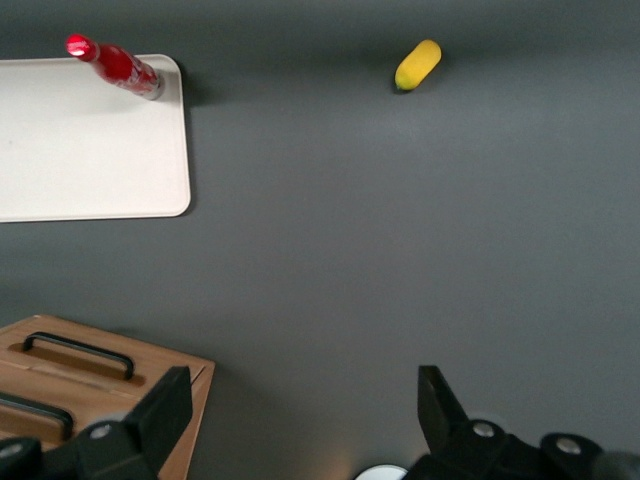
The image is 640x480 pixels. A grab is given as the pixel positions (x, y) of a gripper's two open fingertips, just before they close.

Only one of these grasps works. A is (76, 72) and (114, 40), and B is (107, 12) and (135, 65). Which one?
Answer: A

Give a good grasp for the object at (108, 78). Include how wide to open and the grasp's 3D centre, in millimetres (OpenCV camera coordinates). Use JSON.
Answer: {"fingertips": [[91, 76], [107, 39]], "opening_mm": 48, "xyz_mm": [-274, -223, 465]}

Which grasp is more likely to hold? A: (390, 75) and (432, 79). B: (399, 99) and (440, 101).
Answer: A

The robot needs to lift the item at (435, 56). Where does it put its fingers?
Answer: [[401, 54], [428, 81]]

